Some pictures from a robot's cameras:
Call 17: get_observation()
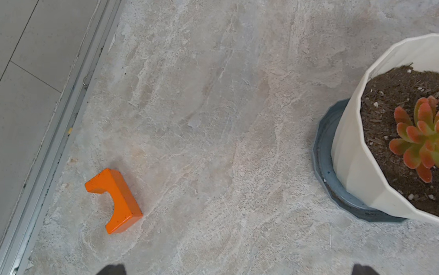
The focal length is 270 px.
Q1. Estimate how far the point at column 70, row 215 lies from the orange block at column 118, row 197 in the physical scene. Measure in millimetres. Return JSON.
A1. {"value_mm": 77}

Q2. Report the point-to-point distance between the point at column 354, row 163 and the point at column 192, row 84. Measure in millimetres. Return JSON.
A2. {"value_mm": 220}

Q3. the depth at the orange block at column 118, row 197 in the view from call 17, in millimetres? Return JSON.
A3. {"value_mm": 298}

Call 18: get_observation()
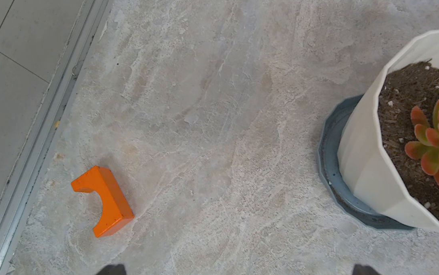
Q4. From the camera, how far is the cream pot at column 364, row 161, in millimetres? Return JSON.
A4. {"value_mm": 189}

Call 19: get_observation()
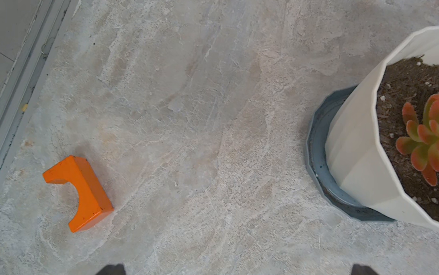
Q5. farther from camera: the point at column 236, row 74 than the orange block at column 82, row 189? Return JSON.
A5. {"value": true}

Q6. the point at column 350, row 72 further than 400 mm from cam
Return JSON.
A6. {"value": false}

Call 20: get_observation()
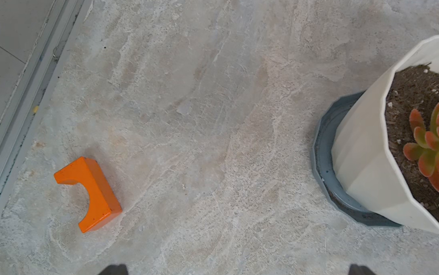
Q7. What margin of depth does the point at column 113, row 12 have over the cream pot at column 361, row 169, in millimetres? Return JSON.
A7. {"value_mm": 126}

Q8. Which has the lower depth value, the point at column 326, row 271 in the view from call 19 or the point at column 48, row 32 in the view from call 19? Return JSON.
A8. {"value": "point at column 326, row 271 in the view from call 19"}

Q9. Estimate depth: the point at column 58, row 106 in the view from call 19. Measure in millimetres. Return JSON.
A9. {"value_mm": 303}

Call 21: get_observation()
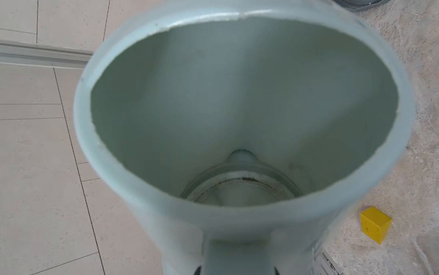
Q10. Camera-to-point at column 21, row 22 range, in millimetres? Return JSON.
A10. {"value_mm": 553}

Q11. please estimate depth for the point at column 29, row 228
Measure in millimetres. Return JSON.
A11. {"value_mm": 380}

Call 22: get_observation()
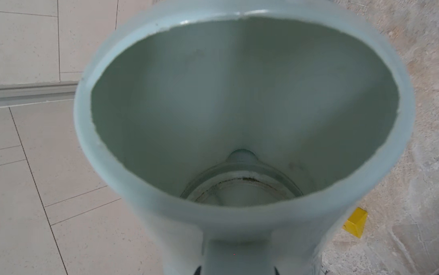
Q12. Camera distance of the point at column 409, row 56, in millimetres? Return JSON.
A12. {"value_mm": 283}

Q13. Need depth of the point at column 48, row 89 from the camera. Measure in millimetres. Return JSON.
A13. {"value_mm": 625}

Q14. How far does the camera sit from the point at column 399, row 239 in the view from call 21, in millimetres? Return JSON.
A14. {"value_mm": 346}

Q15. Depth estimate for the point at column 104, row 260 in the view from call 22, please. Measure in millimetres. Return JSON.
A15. {"value_mm": 421}

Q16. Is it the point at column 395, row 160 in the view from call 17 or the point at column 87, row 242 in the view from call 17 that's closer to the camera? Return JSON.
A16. {"value": "point at column 395, row 160 in the view from call 17"}

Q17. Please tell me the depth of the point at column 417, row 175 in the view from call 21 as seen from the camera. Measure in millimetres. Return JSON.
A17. {"value_mm": 324}

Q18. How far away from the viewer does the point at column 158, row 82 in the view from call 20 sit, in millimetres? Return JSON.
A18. {"value_mm": 311}

